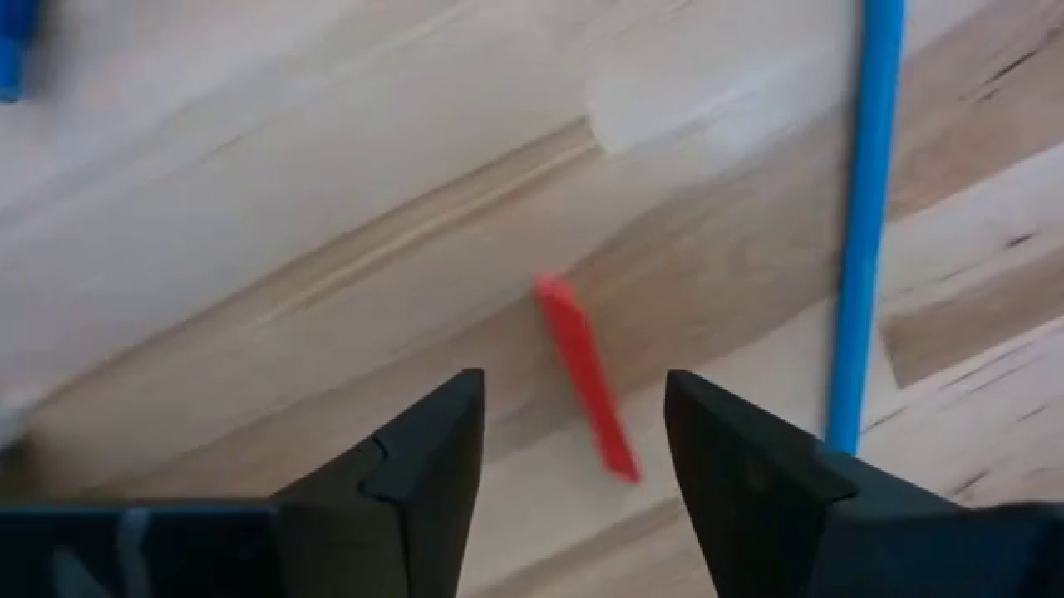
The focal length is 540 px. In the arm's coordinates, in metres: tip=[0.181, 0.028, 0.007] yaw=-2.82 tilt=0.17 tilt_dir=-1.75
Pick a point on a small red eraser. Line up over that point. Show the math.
Small red eraser: at (586, 376)
Going straight down, the gripper lands at: (573, 370)
Error right in the image ≈ 0.003 m
Error up in the image ≈ -0.002 m
Image right, in the arm's axes = (cos(yaw), sin(yaw)) = (cos(-2.82), sin(-2.82)) = (-0.949, -0.316)
Image up, in the arm's axes = (-sin(yaw), cos(yaw)) = (0.316, -0.949)
Move = error right * image right + error up * image up = 0.003 * (-0.949, -0.316) + (-0.002) * (0.316, -0.949) = (-0.003, 0.001) m
Goal = tip + move = (0.181, 0.028) + (-0.003, 0.001) = (0.178, 0.029) m
Distance to move = sqrt((-0.003)^2 + 0.001^2) = 0.003 m
Lined up before moving (within 0.02 m)? 0.003 < 0.02, so yes
